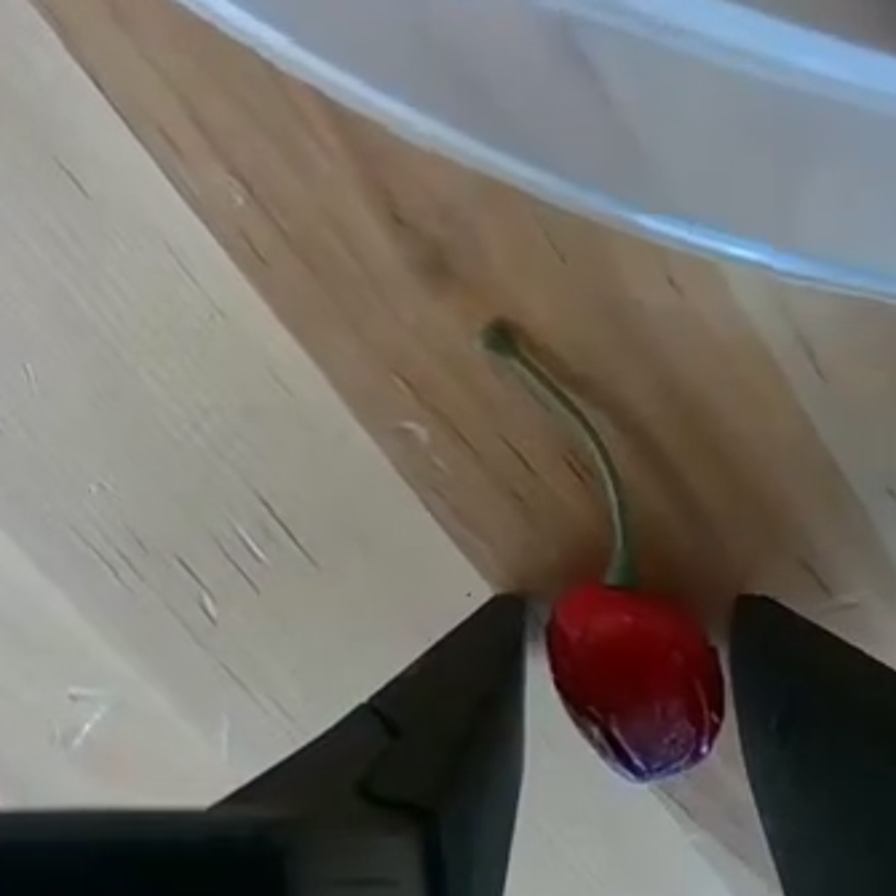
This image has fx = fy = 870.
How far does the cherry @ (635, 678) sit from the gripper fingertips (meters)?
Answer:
Around 0.009 m
